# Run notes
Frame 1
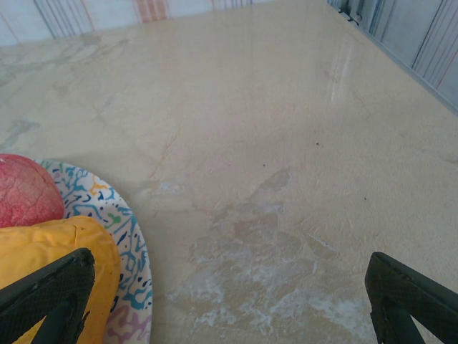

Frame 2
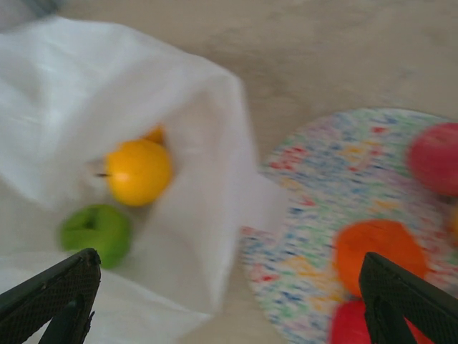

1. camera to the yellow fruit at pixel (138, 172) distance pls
The z-distance from the camera to the yellow fruit at pixel (138, 172) is 30.0 centimetres.
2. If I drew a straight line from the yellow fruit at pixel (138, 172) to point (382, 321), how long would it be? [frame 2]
Measured point to point, the yellow fruit at pixel (138, 172) and point (382, 321) are 26.2 centimetres apart.
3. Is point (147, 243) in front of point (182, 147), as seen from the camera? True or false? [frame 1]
true
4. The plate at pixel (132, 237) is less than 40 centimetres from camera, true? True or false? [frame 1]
true
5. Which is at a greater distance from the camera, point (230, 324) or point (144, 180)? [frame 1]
Between point (230, 324) and point (144, 180), the one lying at greater depth is point (144, 180).
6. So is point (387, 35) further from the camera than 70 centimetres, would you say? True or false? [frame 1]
false
